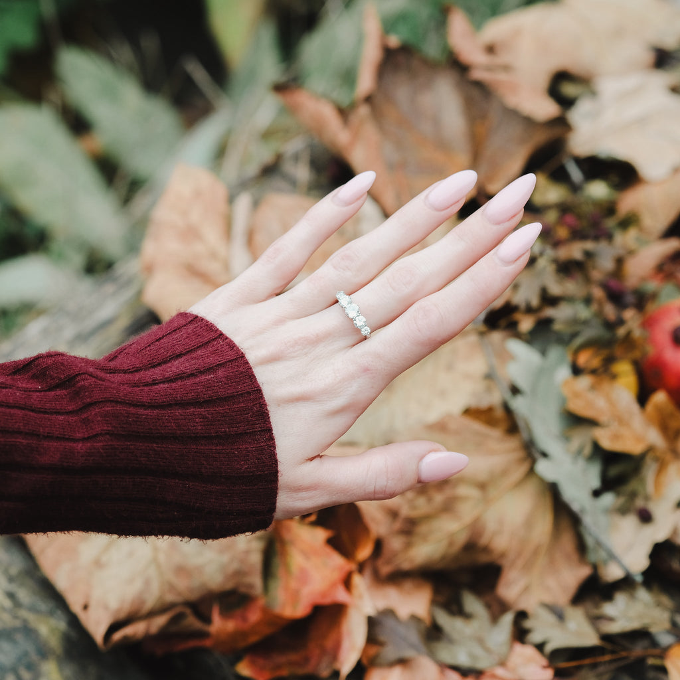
How much distance separates the camera from the dry brown leaf @ (421, 125)?
Options: 12.7in | 8.8in
=> 12.7in
What's the camera's distance to the diamond ring @ (352, 313)?
Options: 5.8in | 34.7in | 10.6in | 19.2in
=> 10.6in
Next: the surface at (158, 392) or the surface at (612, 281), which is closer to the camera?
Options: the surface at (158, 392) | the surface at (612, 281)
=> the surface at (158, 392)
How far from the dry brown leaf @ (421, 125) is the diamond ring @ (352, 313)?
Options: 3.9in | 1.6in | 1.1in | 2.5in
=> 3.9in
Say the depth of the surface at (94, 411).
Options: 44.0in | 15.7in | 26.3in | 9.4in
=> 9.4in
From this vantage point, how far off is the surface at (232, 394)?
Options: 10.0in | 15.0in
=> 10.0in
